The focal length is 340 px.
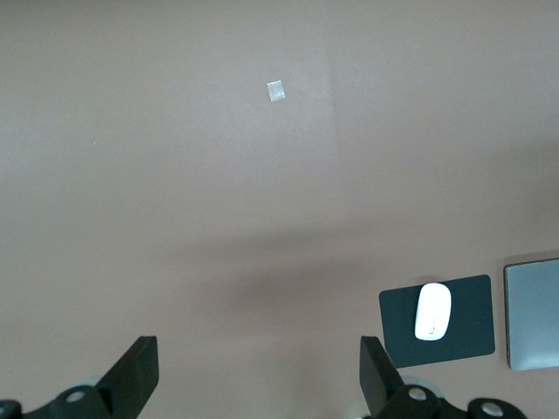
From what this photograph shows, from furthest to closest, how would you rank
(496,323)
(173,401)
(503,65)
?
(173,401) > (496,323) > (503,65)

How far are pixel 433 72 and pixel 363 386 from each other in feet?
1.849

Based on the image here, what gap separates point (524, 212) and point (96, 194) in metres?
0.761

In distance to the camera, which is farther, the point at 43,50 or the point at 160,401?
the point at 160,401

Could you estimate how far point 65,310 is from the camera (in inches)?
25.54

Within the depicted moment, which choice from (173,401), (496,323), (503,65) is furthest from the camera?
(173,401)

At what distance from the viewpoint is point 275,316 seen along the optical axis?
0.644 meters

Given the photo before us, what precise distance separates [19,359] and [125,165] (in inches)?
17.70

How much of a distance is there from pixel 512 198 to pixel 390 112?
0.268 meters

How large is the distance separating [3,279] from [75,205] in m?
0.208

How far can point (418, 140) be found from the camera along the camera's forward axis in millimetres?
584

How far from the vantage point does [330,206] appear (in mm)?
607

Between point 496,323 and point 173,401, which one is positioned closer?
point 496,323

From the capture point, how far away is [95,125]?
1.929ft

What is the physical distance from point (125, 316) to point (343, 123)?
53.7 cm

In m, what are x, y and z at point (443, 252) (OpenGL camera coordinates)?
(0.297, -0.079, -0.618)

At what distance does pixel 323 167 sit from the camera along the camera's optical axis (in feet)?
1.952

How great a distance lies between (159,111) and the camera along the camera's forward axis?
1.912 ft

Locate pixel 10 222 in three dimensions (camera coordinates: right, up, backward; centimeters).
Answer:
(-48.9, -2.4, -62.0)

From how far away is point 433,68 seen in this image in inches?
22.17

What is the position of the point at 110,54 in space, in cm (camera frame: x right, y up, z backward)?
(-27.9, 25.6, -56.7)

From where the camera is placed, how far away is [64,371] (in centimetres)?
67.2

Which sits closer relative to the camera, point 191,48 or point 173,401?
point 191,48
